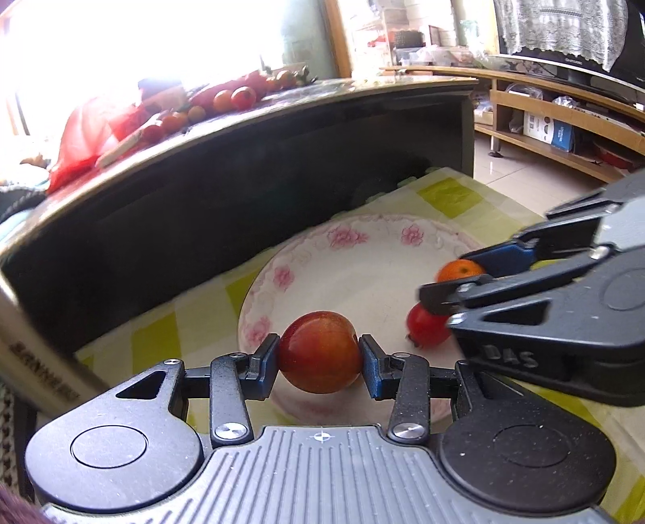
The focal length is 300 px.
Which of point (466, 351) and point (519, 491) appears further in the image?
point (466, 351)

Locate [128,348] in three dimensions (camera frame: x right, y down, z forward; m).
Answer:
(-0.187, 0.073, 0.243)

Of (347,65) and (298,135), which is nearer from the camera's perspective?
(298,135)

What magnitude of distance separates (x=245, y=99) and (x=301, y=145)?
124 millimetres

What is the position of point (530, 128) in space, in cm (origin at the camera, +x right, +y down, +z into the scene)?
(87.1, -59.9, 92.7)

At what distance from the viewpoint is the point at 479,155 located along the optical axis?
1.147 m

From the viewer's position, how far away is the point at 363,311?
0.218 meters

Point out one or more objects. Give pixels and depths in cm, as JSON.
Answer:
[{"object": "floral bowl", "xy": [346, 258], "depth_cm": 25.3}, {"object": "red fruit", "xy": [427, 327], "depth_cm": 17.2}, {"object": "red-orange plum", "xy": [321, 352], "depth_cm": 12.5}]

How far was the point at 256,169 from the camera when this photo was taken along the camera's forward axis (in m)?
0.250

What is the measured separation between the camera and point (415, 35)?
1.330 metres

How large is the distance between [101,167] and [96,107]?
179mm

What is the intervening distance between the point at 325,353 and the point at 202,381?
0.053 metres

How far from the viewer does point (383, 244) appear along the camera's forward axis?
0.822 ft

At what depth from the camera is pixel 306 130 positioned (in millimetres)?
250

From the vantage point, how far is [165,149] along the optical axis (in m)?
0.199

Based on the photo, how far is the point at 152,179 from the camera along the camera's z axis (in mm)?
206

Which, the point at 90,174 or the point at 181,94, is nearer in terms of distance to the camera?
the point at 90,174

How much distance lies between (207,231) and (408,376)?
0.228 metres
